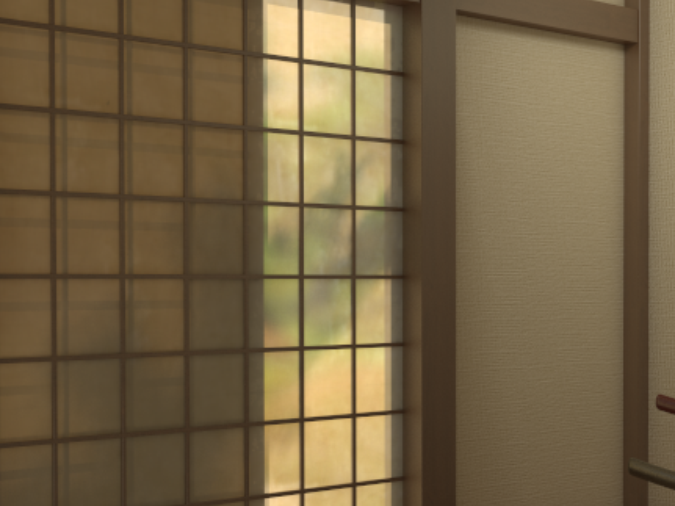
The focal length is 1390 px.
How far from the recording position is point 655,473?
16.9 feet

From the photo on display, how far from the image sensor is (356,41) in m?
5.07

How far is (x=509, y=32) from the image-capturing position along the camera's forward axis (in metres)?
5.64

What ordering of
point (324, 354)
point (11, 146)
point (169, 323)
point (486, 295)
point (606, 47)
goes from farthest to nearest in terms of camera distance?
point (606, 47), point (486, 295), point (324, 354), point (169, 323), point (11, 146)

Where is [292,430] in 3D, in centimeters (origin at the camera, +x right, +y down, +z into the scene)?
(-16, 61, 481)

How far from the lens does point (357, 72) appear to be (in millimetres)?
5067

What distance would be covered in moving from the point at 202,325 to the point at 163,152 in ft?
1.90

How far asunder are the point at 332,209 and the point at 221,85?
643 mm

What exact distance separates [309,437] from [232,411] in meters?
0.37

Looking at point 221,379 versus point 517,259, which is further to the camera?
point 517,259

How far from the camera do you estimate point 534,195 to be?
573 cm

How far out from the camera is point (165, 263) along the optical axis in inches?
175

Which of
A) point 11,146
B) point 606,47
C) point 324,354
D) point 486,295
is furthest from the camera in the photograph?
point 606,47

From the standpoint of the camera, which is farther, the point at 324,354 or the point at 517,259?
the point at 517,259

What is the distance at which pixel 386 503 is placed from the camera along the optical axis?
16.8 feet

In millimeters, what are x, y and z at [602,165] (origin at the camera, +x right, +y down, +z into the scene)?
(1114, -368, 6055)

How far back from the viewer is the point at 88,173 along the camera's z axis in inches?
167

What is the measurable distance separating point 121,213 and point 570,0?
2.37 meters

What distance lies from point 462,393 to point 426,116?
1.08m

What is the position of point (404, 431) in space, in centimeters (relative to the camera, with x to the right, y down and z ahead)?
(25, 67, 519)

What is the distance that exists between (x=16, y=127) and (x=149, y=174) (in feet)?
1.65

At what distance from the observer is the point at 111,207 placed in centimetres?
430

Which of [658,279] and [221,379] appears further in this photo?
[658,279]
